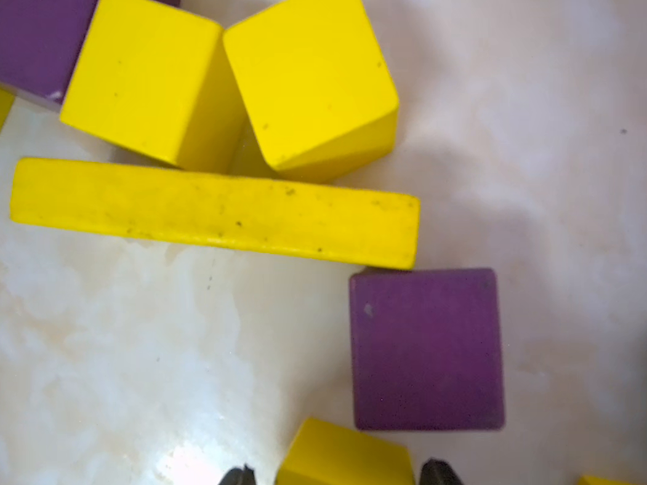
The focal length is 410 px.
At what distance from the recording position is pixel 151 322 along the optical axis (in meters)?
0.119

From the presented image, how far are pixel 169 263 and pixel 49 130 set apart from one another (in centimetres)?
5.3

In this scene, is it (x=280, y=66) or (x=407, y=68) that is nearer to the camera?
(x=280, y=66)

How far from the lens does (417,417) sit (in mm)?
80

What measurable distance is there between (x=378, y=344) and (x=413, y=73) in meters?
0.070

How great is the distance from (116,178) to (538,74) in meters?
0.107

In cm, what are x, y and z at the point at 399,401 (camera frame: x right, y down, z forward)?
(1.5, 2.9, 8.1)

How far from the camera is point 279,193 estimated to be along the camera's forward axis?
8.6 cm

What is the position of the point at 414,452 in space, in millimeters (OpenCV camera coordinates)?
(24, 51, 106)

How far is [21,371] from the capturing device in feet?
0.406

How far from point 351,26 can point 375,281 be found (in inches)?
1.92

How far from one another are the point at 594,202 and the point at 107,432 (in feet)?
0.476

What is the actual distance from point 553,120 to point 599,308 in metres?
0.047

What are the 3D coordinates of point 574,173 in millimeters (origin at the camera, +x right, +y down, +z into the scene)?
(65, -16, 105)

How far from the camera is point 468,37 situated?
0.111 meters

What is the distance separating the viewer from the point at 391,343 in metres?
0.082

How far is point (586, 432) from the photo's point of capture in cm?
10.1

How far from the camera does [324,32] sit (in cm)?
8.7

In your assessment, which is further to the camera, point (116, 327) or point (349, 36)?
point (116, 327)

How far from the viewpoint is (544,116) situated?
4.22 inches
